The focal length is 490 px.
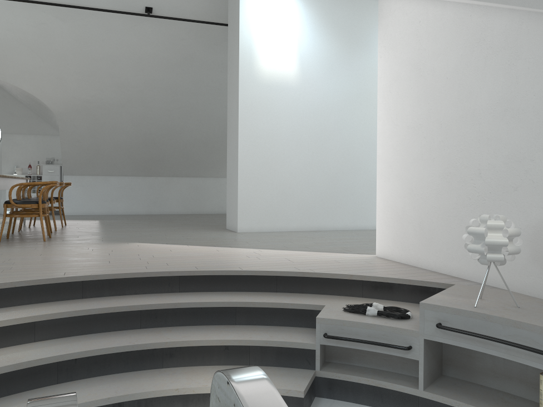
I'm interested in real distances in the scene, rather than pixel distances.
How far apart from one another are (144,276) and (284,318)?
114 cm

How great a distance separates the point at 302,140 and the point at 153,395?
5295 millimetres

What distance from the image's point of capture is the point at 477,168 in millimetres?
3553

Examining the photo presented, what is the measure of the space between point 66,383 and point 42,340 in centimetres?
41

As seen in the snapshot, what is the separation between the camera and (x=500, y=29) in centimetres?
333

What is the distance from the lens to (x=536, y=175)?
3070 mm

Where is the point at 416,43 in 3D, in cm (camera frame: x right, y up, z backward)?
(126, 139, -422)

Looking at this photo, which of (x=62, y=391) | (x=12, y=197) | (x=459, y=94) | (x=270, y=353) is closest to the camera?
(x=62, y=391)

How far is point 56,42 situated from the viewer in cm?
835

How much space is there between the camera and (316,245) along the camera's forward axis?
578cm

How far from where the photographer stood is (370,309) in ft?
10.7

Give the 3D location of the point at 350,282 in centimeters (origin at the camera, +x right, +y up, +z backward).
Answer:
(61, -62, -386)

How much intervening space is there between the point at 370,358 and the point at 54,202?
580cm

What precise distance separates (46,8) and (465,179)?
716cm

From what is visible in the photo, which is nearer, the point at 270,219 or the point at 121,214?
the point at 270,219

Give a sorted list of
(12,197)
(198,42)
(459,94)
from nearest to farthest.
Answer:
(459,94) → (198,42) → (12,197)

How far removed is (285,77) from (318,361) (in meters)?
5.18

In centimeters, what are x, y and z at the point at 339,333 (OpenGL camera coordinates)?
(43, -84, -319)

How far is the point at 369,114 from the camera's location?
7.99 meters

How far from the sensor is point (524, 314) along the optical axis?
8.72 ft

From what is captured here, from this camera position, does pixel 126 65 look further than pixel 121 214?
No

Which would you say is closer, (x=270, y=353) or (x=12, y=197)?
(x=270, y=353)

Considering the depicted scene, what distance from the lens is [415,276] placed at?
3.78 m
